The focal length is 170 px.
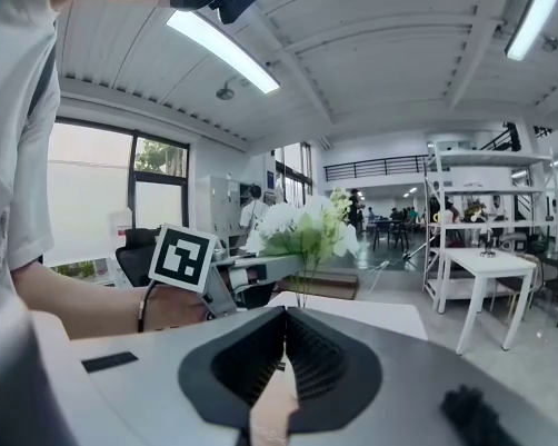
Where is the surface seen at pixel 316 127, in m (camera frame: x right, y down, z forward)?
(0.640, -1.683, 2.668)

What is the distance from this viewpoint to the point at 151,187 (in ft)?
7.40

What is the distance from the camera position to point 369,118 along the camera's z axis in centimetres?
223.7

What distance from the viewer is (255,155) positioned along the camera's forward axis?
341.5cm

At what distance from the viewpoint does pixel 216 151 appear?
9.602ft

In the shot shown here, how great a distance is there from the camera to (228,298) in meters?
0.20

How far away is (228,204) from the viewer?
266.9 centimetres

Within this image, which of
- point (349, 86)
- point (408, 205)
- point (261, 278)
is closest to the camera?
point (261, 278)

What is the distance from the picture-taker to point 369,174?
14.345 feet

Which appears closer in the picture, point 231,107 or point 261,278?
point 261,278

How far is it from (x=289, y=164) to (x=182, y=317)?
15.290 ft

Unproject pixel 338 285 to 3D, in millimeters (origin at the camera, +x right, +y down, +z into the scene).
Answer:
(885, 936, 2332)

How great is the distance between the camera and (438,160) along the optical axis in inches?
52.49

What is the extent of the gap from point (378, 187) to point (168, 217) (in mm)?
5263

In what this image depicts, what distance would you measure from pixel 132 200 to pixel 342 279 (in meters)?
3.29

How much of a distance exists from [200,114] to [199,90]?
1.822 ft

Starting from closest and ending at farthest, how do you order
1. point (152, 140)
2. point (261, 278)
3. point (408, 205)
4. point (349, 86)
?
point (261, 278)
point (349, 86)
point (152, 140)
point (408, 205)

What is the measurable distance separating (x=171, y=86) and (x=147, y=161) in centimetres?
117.3

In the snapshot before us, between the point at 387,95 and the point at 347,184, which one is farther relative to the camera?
the point at 347,184

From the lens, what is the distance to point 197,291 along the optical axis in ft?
0.58

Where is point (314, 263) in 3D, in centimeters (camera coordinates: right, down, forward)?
(5.4, 6.2, 25.3)

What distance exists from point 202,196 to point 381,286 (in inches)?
124.04

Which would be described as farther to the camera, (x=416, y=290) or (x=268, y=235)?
(x=416, y=290)
